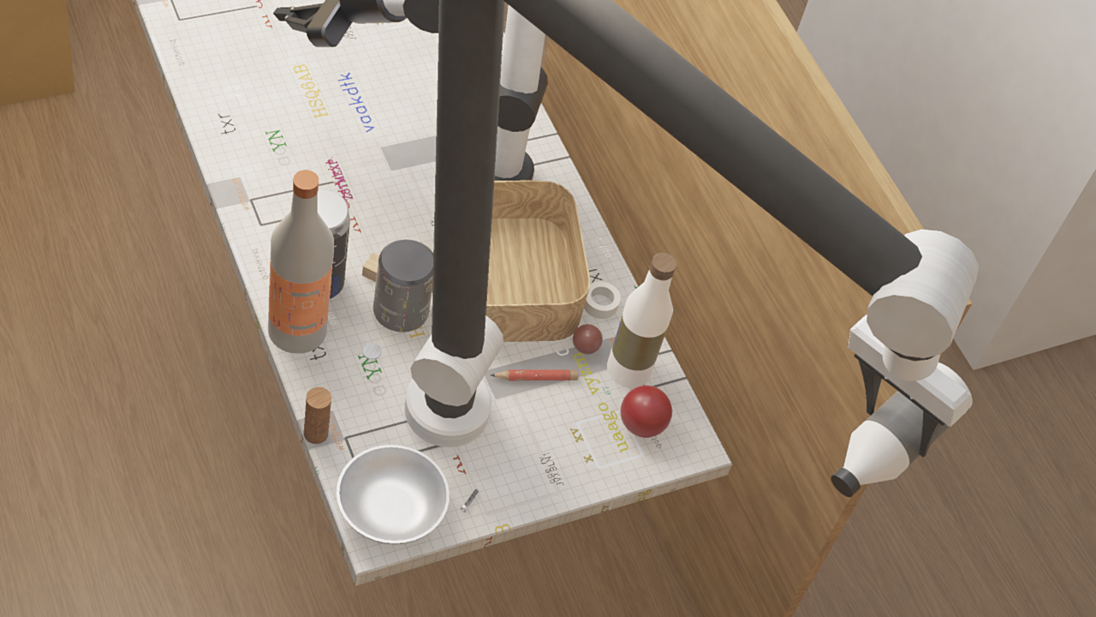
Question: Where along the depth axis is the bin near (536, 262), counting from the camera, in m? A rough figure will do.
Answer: 2.4 m

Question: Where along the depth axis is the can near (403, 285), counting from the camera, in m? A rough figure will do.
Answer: 2.2 m

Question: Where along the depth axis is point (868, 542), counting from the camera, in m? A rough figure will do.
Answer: 3.2 m

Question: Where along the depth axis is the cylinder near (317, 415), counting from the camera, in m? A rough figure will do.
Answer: 2.1 m

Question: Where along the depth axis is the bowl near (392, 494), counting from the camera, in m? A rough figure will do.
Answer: 2.2 m

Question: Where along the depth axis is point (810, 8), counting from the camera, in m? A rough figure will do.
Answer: 3.8 m

